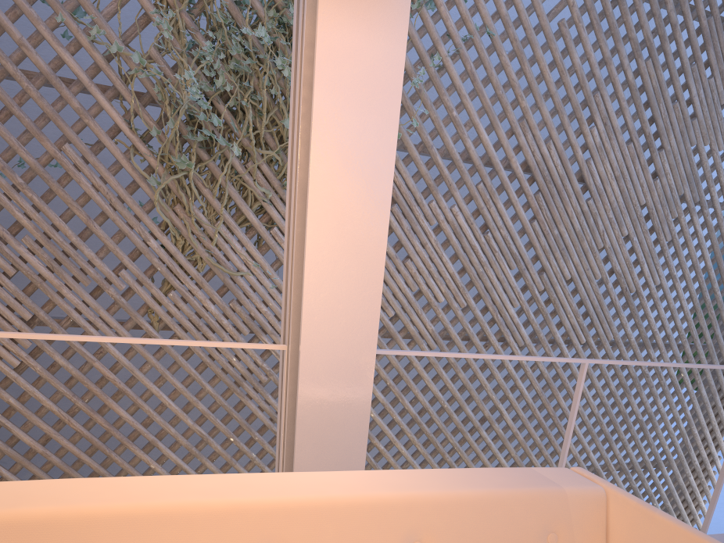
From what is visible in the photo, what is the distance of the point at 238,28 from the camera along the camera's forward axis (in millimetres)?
2832

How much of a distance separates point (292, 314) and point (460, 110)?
213 cm

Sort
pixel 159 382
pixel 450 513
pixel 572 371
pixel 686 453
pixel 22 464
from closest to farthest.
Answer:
pixel 450 513 < pixel 22 464 < pixel 159 382 < pixel 572 371 < pixel 686 453

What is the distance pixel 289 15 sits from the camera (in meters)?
2.77

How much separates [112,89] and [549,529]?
2.23 meters

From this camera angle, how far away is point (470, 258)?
324 centimetres

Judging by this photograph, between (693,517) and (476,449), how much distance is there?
2126 millimetres

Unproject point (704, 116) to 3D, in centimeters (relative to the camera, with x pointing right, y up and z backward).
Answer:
(174, 73, -377)

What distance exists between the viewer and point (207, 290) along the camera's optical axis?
2.71 m

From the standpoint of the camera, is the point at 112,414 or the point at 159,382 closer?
the point at 159,382

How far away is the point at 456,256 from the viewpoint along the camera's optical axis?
3.27 metres

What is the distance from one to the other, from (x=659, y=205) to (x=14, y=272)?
3057mm

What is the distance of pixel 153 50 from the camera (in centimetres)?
261

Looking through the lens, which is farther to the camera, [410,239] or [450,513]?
[410,239]

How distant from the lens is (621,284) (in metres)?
3.67

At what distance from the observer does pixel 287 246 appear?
1.34 m

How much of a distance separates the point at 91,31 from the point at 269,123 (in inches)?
24.8

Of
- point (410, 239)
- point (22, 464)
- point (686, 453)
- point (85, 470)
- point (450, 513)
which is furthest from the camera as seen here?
point (686, 453)

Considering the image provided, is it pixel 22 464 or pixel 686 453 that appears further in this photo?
pixel 686 453

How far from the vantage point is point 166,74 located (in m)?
2.63

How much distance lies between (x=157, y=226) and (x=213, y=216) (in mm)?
218

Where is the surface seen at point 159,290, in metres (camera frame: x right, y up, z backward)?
(-0.79, -0.08, -2.70)

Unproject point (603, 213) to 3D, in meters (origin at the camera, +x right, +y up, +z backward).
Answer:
(1.21, 0.26, -3.55)
